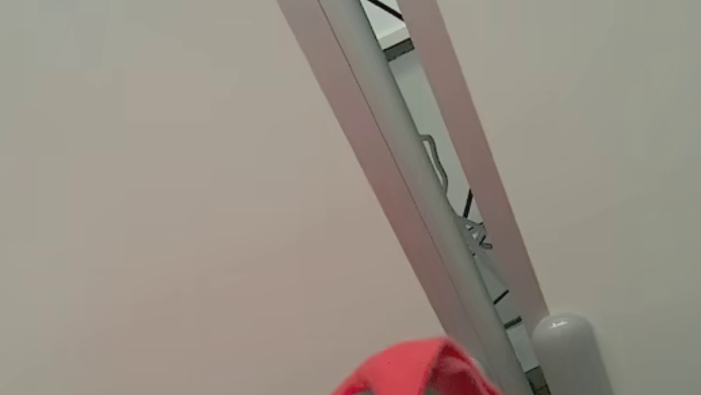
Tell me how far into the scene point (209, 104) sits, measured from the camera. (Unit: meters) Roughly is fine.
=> Approximately 0.40 meters
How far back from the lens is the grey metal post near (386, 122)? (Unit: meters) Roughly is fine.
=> Approximately 0.39 meters
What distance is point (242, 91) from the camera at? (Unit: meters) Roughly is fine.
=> Approximately 0.39 meters
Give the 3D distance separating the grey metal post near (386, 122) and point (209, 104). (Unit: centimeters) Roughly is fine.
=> Approximately 10 centimeters
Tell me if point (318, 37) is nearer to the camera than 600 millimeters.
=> Yes
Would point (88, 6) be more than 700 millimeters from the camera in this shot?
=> No
